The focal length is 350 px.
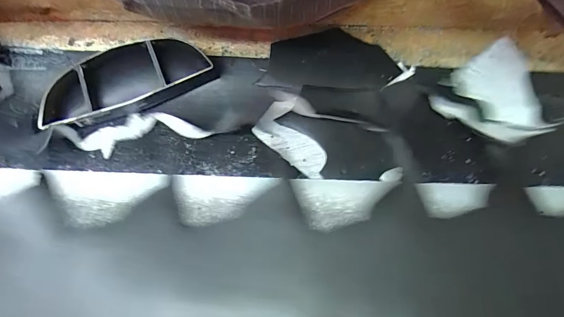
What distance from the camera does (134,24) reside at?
0.395 meters

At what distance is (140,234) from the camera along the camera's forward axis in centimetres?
30.7

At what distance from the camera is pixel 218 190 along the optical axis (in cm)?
32.2

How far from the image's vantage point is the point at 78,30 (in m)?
0.396

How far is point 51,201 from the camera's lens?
1.019 ft

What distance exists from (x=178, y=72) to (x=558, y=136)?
43.0cm

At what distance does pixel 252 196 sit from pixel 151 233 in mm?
95

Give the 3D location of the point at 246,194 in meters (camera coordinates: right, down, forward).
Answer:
(-0.033, 0.033, 0.321)

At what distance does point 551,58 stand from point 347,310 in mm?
350

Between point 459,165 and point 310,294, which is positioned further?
point 459,165

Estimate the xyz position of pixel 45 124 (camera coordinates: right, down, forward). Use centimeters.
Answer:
(-23.8, -3.4, 34.9)

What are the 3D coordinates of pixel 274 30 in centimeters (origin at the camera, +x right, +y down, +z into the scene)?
(-0.9, -14.8, 40.0)

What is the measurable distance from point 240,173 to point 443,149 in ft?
0.720

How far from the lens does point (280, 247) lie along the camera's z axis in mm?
308

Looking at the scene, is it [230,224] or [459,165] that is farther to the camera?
[459,165]

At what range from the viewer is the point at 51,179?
31.2cm

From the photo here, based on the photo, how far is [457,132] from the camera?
0.375m

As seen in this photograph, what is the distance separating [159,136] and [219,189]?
0.342ft

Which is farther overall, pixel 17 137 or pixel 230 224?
pixel 17 137

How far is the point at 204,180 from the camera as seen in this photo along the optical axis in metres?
0.324

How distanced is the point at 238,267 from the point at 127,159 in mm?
170
